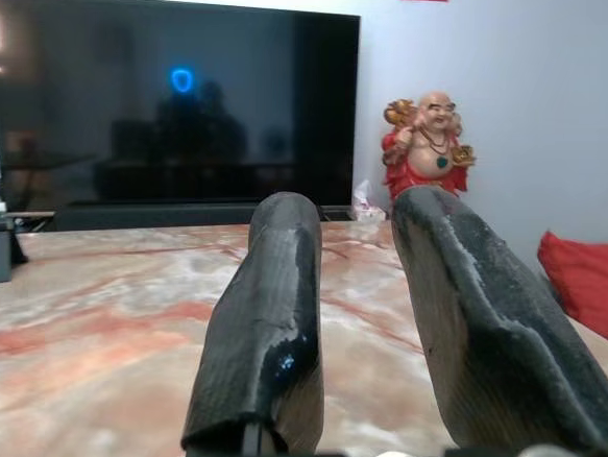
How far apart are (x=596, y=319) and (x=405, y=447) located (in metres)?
0.718

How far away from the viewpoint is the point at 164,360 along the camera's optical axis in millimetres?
376

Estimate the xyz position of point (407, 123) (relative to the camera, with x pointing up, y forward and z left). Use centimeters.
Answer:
(35.1, 137.4, -34.5)

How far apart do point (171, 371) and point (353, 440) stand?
167 mm

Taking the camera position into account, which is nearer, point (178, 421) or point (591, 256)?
point (178, 421)

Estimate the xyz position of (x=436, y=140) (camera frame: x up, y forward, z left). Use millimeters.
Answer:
(298, 1384, -446)

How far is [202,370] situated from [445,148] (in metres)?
1.438

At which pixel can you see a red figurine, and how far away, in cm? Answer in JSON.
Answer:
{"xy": [428, 137], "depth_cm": 137.9}

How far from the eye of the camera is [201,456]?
0.061 metres

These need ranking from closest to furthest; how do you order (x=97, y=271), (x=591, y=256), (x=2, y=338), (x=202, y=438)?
(x=202, y=438), (x=2, y=338), (x=97, y=271), (x=591, y=256)

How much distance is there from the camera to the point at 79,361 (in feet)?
1.223

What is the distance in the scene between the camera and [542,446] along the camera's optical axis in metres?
0.062

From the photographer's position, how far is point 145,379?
34.9cm

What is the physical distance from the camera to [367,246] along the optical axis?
2.299ft

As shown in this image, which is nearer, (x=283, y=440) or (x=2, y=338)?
(x=283, y=440)

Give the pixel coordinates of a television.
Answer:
(166, 105)

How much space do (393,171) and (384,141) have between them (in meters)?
0.107

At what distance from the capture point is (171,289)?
52.3cm

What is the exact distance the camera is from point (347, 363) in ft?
1.220
